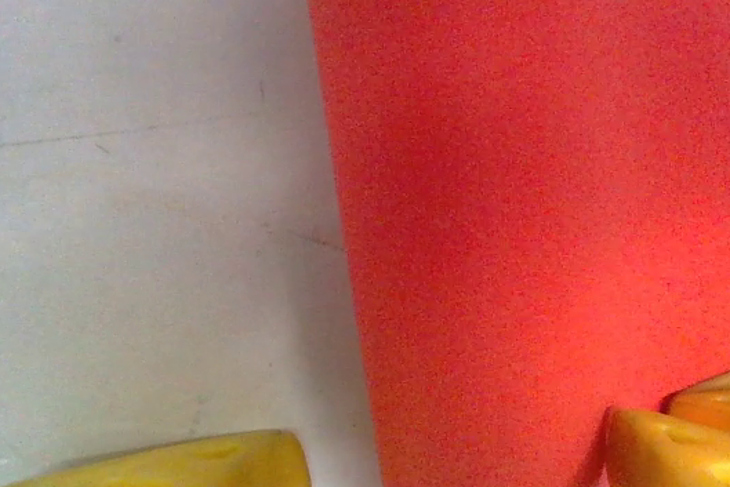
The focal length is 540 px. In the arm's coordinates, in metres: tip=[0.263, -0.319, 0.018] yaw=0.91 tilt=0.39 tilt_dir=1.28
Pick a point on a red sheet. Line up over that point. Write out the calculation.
Red sheet: at (558, 79)
Spot straight below the gripper: (435, 434)
Gap right in the picture ≈ 0.020 m
Gap up in the picture ≈ 0.059 m
Picture right, in the arm's axes = (cos(yaw), sin(yaw)) = (cos(0.91), sin(0.91)) = (0.614, 0.790)
Picture up, in the arm's axes = (-sin(yaw), cos(yaw)) = (-0.790, 0.614)
Move = gap right * picture right + gap up * picture up = 0.020 * (0.614, 0.790) + 0.059 * (-0.790, 0.614) = (-0.034, 0.052) m
Target = tip + move = (0.263, -0.319) + (-0.034, 0.052) = (0.229, -0.267) m
Length of the move = sqrt((-0.034)^2 + 0.052^2) = 0.062 m
Lined up already (within 0.02 m)? 0.062 >= 0.02, so no
